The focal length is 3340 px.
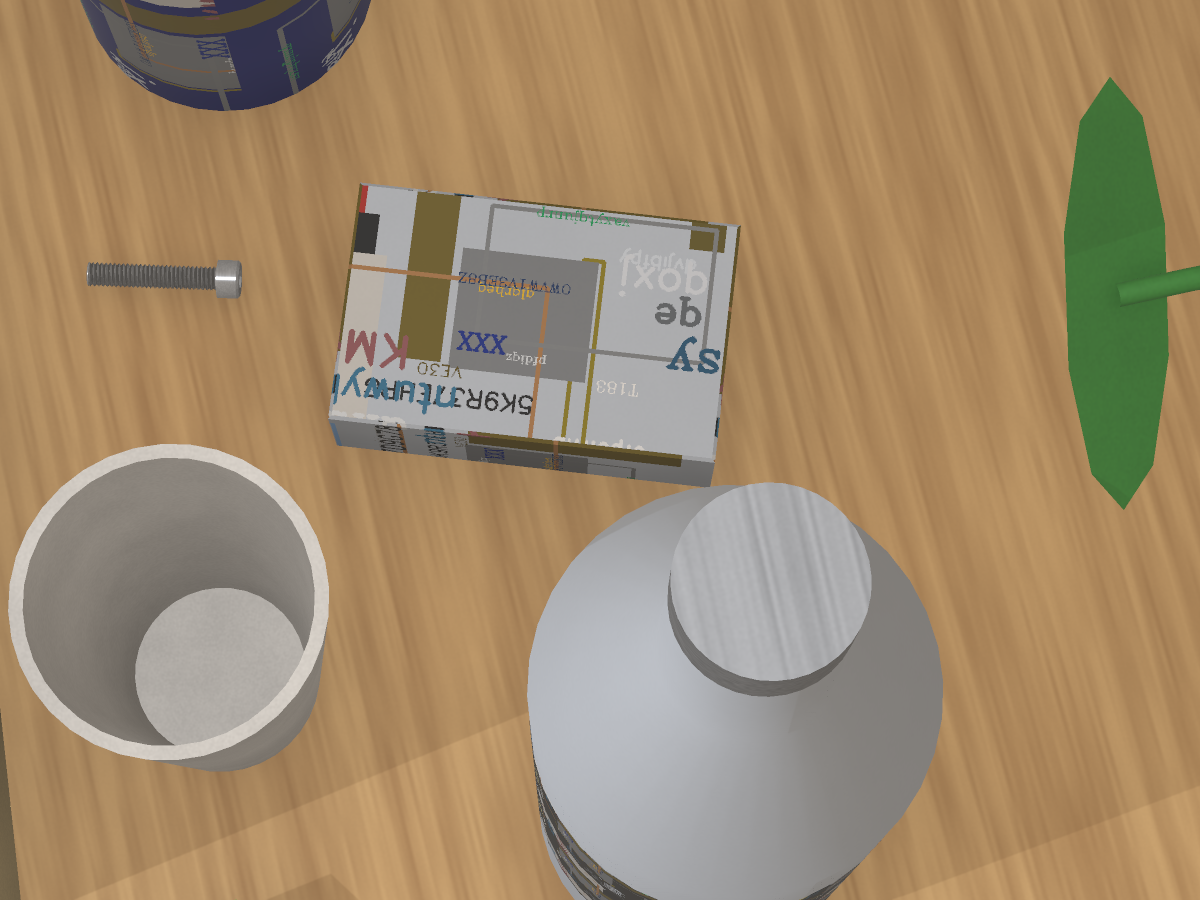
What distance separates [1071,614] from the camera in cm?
80.2

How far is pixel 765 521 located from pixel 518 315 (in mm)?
291

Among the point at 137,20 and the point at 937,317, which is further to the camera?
the point at 937,317

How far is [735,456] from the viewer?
809 mm

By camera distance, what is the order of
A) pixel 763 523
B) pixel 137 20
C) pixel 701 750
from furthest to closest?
pixel 137 20 > pixel 701 750 > pixel 763 523

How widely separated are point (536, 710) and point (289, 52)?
0.24 metres

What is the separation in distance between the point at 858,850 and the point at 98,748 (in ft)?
0.83

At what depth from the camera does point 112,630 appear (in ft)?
2.52

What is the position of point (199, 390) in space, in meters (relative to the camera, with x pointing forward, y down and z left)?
(0.812, -0.014, 0.097)

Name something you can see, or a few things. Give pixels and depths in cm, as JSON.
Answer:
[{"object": "bottle", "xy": [729, 700], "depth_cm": 52.4}, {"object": "cup", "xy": [173, 608], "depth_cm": 79.6}]

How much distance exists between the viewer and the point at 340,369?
30.76 inches

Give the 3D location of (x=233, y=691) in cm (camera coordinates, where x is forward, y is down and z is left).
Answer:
(79.2, 5.7, 8.7)

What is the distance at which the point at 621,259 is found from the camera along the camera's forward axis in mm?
787

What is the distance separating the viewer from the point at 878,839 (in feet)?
1.98

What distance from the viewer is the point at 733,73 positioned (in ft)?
2.72

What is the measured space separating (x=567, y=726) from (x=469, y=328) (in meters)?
0.21

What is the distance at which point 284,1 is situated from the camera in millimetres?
761

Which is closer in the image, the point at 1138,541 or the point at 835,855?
the point at 835,855
